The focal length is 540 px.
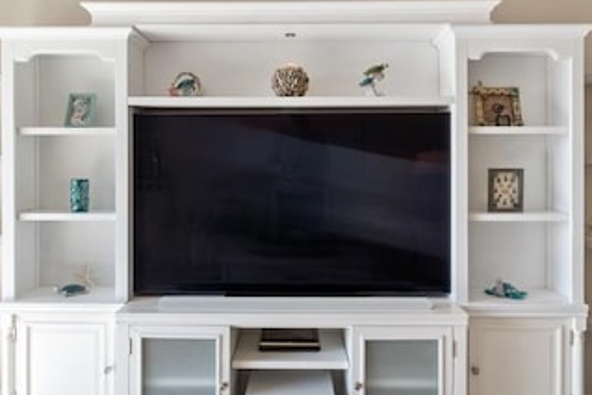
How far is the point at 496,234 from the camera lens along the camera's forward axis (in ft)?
8.79

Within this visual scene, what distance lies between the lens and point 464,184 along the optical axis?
235 centimetres

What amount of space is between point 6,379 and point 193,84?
1547 millimetres

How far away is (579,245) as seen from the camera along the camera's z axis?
239 cm

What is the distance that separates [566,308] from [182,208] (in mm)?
1730

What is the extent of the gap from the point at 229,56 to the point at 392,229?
1.16 metres

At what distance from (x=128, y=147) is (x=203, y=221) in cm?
47

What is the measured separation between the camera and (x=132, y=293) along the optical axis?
2438 mm

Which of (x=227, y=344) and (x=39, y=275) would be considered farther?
(x=39, y=275)

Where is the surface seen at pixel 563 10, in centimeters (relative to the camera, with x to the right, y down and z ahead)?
(133, -94, 265)

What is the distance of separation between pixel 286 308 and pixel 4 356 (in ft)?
4.14

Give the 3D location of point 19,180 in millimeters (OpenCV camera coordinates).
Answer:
(-1273, -81, 2464)

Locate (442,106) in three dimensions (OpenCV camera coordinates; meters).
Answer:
(0.65, -0.41, 2.39)

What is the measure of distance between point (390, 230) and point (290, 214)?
45 cm

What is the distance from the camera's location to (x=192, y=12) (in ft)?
7.93

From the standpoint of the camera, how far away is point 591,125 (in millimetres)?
2714

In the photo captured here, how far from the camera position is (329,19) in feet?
7.99

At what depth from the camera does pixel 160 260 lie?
244cm

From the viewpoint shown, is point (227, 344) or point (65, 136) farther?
point (65, 136)

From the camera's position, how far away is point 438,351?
226cm
